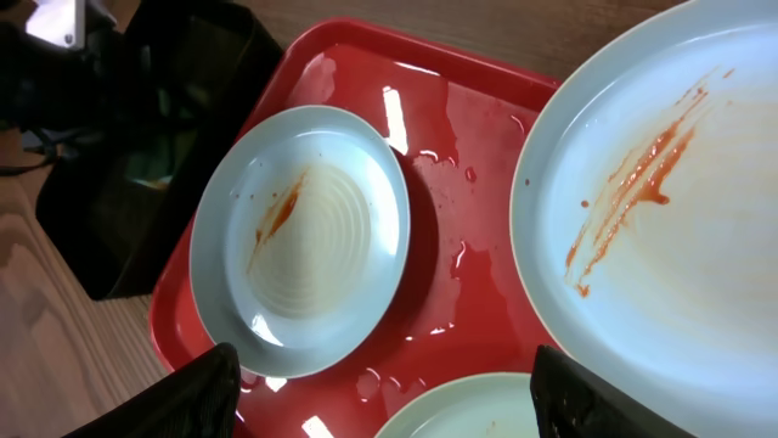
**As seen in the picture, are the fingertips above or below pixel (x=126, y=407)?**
Above

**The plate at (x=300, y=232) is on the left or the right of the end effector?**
left

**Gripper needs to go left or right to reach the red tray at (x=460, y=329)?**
right

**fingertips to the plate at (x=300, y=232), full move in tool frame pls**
2.4in to the left / 2.2in down / 7.1in forward

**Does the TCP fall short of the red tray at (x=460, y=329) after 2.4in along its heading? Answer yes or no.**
Yes

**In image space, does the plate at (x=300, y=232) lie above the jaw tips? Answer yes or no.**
Yes

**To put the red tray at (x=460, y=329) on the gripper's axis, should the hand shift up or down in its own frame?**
Down

